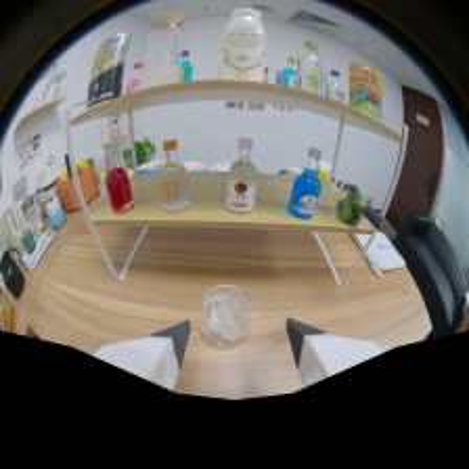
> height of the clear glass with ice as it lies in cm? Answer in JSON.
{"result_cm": 7.6}
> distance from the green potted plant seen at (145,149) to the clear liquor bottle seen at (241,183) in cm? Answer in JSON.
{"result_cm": 132.0}
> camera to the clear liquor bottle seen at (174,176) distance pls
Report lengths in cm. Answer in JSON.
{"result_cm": 21.2}
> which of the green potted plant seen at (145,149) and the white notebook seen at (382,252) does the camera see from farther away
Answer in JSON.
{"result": "green potted plant"}
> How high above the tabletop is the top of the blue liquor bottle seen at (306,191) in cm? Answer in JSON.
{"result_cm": 25.2}
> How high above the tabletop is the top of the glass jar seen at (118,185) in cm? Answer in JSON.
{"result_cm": 22.8}
